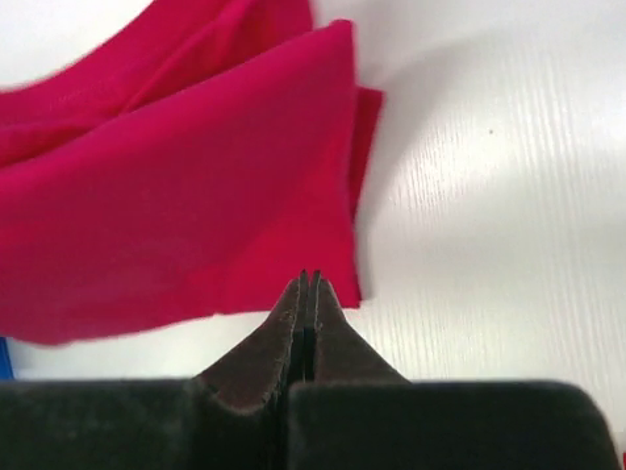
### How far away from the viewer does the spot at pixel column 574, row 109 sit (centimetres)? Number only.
29.5

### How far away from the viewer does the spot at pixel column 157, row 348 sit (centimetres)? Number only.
49.8

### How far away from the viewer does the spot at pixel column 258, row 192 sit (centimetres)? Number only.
29.8

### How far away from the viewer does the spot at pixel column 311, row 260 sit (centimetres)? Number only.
35.8

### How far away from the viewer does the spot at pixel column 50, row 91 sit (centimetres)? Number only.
24.8

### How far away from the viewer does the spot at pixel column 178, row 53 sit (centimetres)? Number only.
25.9

